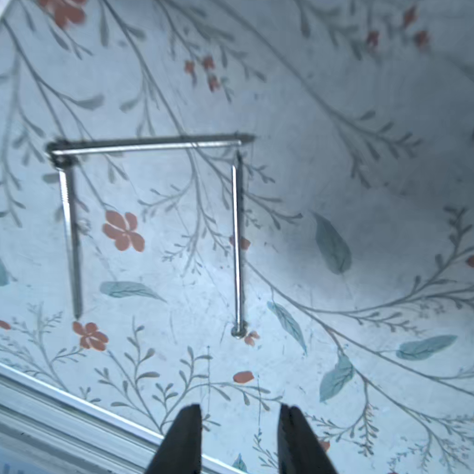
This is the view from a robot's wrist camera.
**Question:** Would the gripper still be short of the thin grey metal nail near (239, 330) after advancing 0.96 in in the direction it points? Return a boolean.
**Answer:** True

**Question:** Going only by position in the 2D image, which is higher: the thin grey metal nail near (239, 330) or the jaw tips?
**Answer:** The thin grey metal nail near (239, 330)

